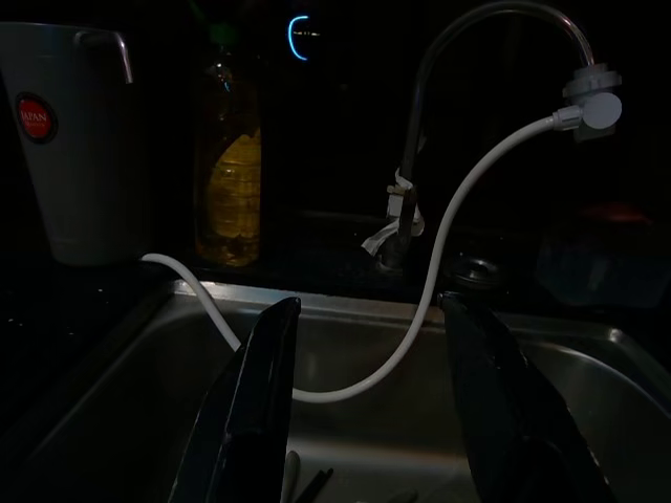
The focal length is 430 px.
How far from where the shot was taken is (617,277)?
1.518 ft

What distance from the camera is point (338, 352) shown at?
1.552 feet

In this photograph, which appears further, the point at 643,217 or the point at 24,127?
the point at 643,217

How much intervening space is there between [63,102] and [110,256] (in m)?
0.16

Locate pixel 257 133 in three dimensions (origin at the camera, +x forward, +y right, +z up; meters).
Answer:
(0.450, -0.083, 0.116)

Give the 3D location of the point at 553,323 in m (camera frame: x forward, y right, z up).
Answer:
(0.466, 0.242, -0.090)

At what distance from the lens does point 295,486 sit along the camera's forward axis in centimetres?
46.6

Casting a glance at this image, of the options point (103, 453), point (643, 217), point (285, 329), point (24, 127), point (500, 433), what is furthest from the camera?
point (643, 217)

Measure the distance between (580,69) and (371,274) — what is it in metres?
0.28

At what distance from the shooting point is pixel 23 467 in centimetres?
26.6

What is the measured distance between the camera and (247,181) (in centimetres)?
46.7

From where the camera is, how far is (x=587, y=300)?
473 millimetres

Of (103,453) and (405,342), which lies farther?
(405,342)

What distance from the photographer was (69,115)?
384mm

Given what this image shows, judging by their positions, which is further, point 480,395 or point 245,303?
point 245,303

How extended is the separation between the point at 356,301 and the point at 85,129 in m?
0.32

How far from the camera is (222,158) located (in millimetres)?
463

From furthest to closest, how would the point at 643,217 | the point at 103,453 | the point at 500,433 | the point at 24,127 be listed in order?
the point at 643,217 > the point at 24,127 > the point at 103,453 > the point at 500,433

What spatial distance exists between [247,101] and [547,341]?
0.41 m

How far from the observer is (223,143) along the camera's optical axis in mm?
455

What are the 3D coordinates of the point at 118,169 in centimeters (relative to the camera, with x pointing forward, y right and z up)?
(42.2, -21.6, 7.4)

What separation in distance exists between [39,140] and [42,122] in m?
0.02

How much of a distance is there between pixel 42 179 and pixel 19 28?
5.18 inches
